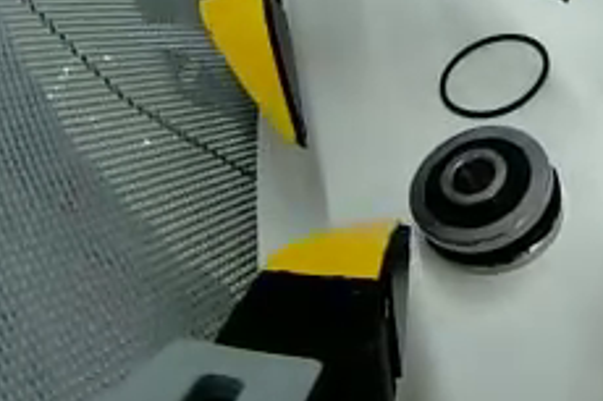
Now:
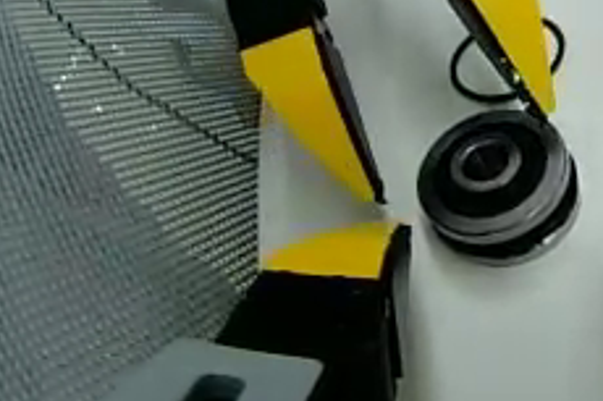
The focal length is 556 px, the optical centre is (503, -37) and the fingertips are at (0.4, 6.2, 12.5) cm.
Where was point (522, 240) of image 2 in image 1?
[509, 249]
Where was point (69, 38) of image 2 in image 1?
[71, 55]
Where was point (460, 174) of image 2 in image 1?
[449, 187]
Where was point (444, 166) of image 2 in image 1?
[434, 179]
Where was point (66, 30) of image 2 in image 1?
[68, 47]
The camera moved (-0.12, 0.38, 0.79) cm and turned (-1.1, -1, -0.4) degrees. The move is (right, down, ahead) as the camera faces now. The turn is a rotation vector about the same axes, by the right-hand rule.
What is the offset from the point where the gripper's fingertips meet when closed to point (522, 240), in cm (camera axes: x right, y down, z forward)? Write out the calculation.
In image 1: (509, 249)
Lens distortion: too large to triangulate
Depth by eye ≈ 12.5 cm
Right of the camera ≈ 0.5 cm
Down from the camera ≈ 6.8 cm
Offset = (right, down, depth) − fingertips = (0.5, 6.8, 12.5) − (0.4, 6.2, 12.5) = (0.1, 0.6, 0.0) cm
Between the fingers? yes
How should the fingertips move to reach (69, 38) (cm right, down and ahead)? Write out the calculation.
In image 1: (71, 55)
Lens distortion: too large to triangulate
Depth by eye ≈ 17.1 cm
Right of the camera ≈ -17.3 cm
Down from the camera ≈ 3.0 cm
Offset = (right, down, depth) − fingertips = (-17.3, 3.0, 17.1) − (0.4, 6.2, 12.5) = (-17.7, -3.2, 4.6) cm
Between the fingers? no
